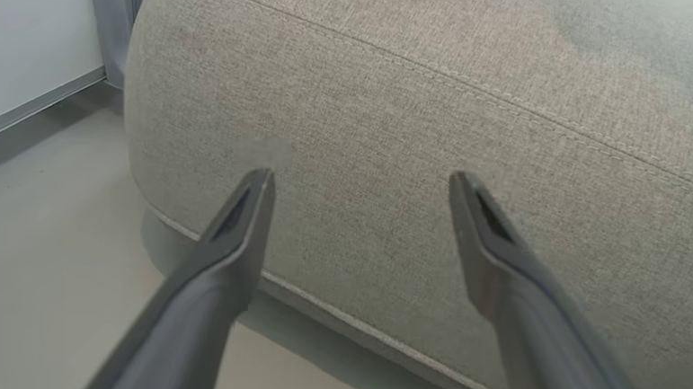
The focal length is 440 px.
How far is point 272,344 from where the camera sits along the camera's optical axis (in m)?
0.454

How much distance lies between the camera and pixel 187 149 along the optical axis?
1.058ft

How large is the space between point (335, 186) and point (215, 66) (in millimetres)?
111

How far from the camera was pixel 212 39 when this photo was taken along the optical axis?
0.280 m

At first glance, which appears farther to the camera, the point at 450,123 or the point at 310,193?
the point at 310,193

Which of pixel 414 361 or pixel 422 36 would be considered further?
pixel 414 361

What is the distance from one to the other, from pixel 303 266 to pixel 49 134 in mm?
456

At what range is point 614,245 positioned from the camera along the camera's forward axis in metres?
0.241

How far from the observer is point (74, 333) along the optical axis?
1.369 feet

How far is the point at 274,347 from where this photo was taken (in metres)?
0.454

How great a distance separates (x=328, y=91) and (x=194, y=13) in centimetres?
10.9

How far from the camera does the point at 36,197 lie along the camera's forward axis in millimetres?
511

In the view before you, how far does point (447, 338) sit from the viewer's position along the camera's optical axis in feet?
1.069

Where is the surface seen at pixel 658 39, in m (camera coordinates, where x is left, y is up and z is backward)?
(-0.216, 0.107, -0.289)

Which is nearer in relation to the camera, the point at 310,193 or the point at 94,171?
the point at 310,193

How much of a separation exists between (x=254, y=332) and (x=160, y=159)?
0.209 m

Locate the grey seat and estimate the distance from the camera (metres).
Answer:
[492, 121], 0.244 metres

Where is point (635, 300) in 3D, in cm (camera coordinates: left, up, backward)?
(-16.4, -6.0, -24.9)
